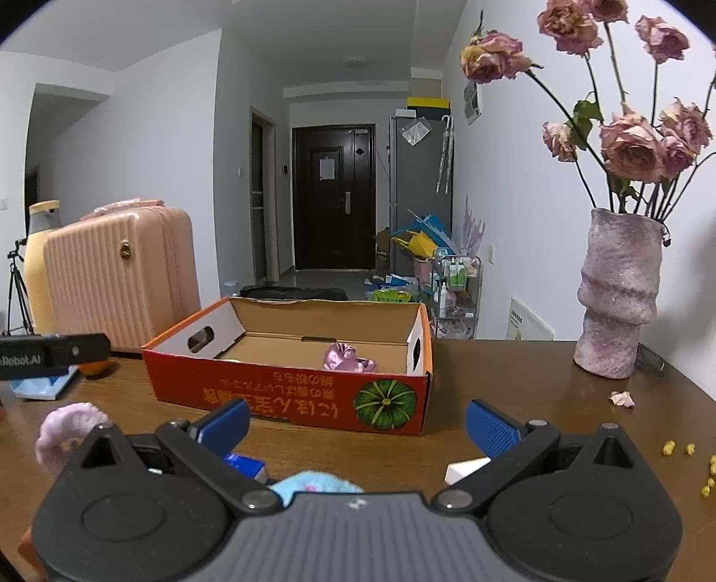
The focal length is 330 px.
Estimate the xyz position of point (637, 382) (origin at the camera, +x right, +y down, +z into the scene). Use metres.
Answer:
(0.420, 0.089, 0.365)

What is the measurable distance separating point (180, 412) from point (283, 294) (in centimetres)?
98.1

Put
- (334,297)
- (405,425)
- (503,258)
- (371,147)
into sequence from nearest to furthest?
1. (405,425)
2. (334,297)
3. (503,258)
4. (371,147)

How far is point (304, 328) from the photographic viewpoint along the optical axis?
532 mm

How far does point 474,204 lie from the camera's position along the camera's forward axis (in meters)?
1.971

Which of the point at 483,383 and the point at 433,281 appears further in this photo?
the point at 433,281

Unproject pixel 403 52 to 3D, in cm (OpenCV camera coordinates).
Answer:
(47.4, -286.2, 264.0)

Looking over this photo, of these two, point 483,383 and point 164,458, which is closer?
point 164,458

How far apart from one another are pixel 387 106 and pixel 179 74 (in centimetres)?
284.1

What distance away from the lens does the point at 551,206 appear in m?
0.959

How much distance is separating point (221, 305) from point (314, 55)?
11.970ft

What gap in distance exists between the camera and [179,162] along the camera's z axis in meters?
2.286

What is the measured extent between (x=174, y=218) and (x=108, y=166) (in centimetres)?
313.1

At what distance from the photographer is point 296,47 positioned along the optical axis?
2.476 metres

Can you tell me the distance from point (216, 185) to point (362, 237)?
98.36 inches

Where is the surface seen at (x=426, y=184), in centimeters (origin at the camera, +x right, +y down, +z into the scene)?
(58.3, -120.2, 268.0)

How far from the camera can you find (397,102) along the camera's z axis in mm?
3834

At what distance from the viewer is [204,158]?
7.461ft

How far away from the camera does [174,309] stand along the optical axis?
474 mm

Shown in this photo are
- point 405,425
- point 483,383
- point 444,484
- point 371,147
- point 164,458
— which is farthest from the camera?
point 371,147

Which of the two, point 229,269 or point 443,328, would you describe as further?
point 229,269

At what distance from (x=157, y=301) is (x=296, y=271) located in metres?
4.450

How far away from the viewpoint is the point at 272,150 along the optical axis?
140.75 inches
